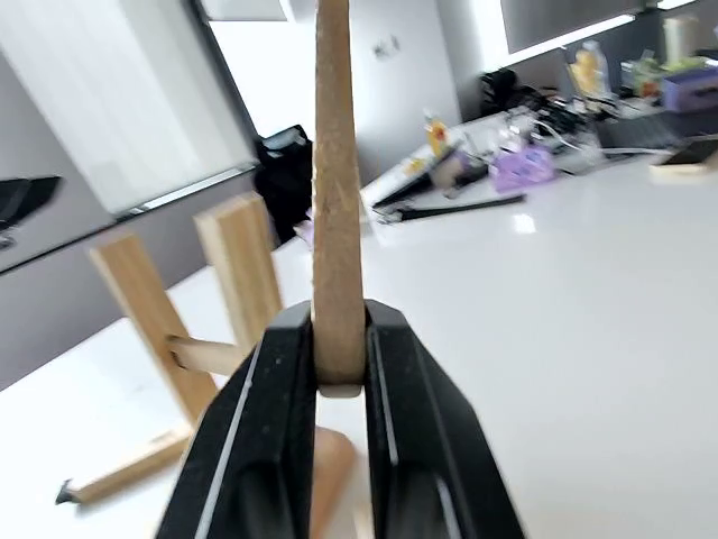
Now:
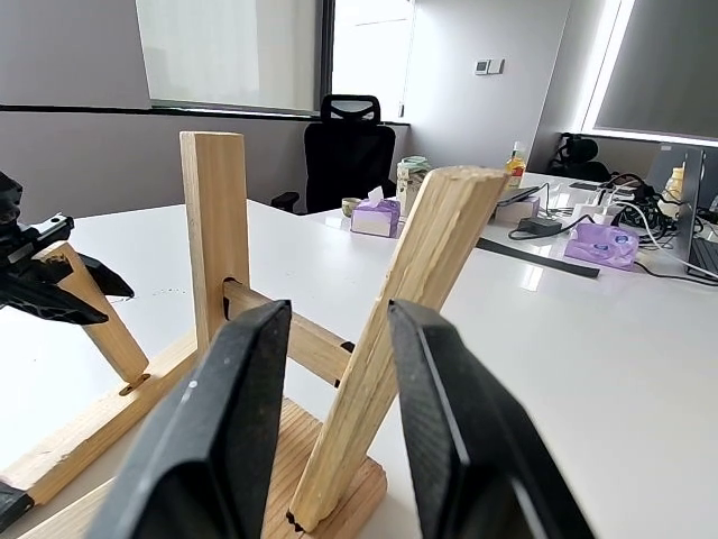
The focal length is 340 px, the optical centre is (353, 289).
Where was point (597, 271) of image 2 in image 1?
[522, 194]
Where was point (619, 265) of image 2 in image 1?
[543, 179]
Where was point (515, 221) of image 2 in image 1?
[450, 179]
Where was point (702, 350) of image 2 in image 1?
[614, 224]
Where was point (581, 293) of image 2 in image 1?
[507, 220]
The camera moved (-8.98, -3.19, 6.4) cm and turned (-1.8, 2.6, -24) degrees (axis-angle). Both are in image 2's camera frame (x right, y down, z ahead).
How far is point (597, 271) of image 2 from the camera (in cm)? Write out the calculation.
Match in image 1: (522, 194)
Lens distortion: small
With the camera's turn undone = (522, 194) rotated by (1.8, -2.6, 24) degrees = (530, 258)
Parallax in x = 530 - 597 = -67 px
Pixels from centre = 530 - 353 = 177 px
Depth = (focal length * move right - pixels from centre * move ahead) / parallax = (340 * (-8.98) - 177 * 6.4) / (-67) = (-3053.2 - 1132.8) / (-67) = -4186 / (-67) = 62.5 cm
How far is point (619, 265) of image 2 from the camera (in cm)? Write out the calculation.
Match in image 1: (543, 179)
Lens distortion: small
With the camera's turn undone = (543, 179) rotated by (1.8, -2.6, 24) degrees = (554, 253)
Parallax in x = 554 - 619 = -65 px
Pixels from centre = 554 - 353 = 201 px
Depth = (focal length * move right - pixels from centre * move ahead) / parallax = (340 * (-8.98) - 201 * 6.4) / (-65) = (-3053.2 - 1286.4) / (-65) = -4339.6 / (-65) = 66.8 cm
